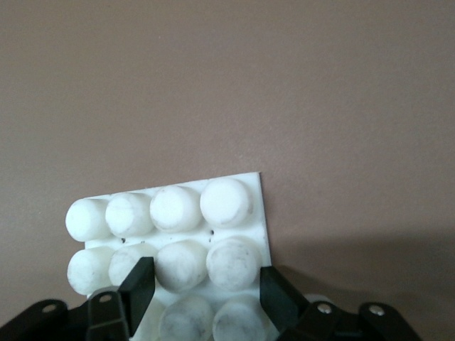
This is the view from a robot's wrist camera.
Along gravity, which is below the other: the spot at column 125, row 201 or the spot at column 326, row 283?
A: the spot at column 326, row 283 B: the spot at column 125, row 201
A
